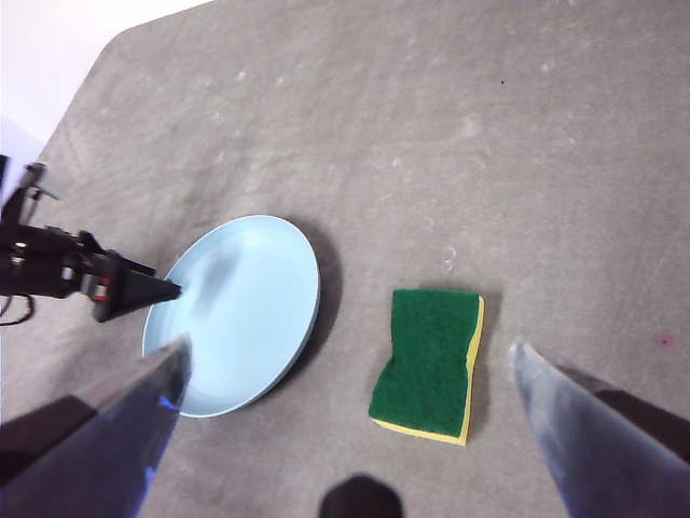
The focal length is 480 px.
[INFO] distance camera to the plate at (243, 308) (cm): 47.6
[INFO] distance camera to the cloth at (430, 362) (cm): 33.8
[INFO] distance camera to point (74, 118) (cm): 85.7
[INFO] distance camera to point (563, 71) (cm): 43.4
